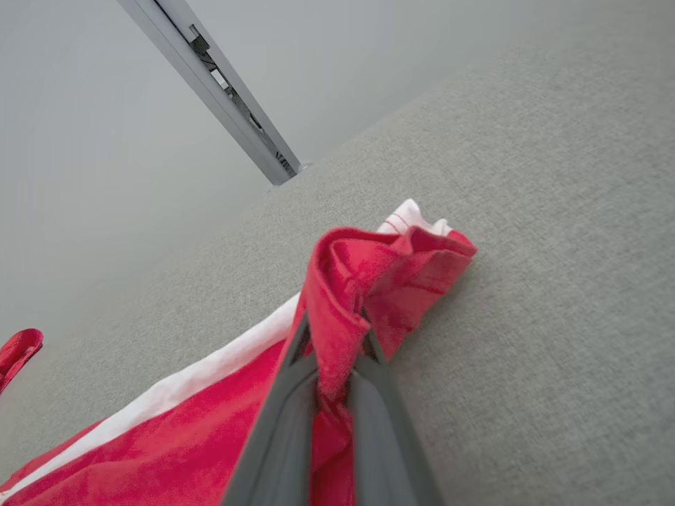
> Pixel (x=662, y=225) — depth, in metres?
About 0.133 metres from the camera.
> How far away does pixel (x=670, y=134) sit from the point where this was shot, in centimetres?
Close to 15.7 centimetres.
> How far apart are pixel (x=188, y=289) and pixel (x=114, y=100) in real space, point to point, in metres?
The distance is about 0.395 metres.
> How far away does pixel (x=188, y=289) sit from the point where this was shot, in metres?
It's roughly 0.294 metres from the lens.
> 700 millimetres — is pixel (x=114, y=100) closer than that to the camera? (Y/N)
Y
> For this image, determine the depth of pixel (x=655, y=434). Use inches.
Roughly 3.9 inches.
